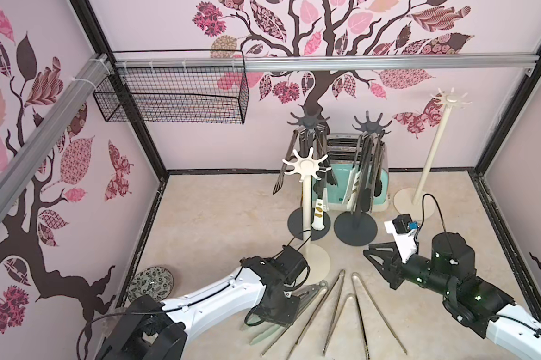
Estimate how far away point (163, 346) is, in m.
0.42
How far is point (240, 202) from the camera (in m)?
1.15
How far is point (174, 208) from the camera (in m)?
1.13
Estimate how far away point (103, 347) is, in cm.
45.2
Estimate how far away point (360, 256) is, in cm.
101.1
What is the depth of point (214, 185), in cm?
119.4
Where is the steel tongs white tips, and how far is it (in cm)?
(351, 194), 86.1 cm
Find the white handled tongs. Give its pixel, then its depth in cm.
(322, 204), 73.6 cm
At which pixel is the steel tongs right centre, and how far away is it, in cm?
(354, 277), 96.6 cm
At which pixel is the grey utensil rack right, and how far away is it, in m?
(359, 228), 1.071 m
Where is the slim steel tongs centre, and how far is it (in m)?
(335, 306), 0.895 m
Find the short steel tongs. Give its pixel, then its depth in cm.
(351, 296), 92.5 cm
